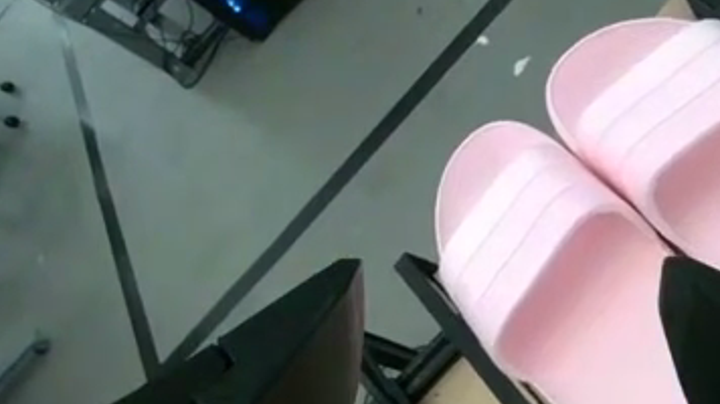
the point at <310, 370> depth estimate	8 cm
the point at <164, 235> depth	245 cm
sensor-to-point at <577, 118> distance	34 cm
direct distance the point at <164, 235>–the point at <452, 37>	125 cm
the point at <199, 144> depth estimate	254 cm
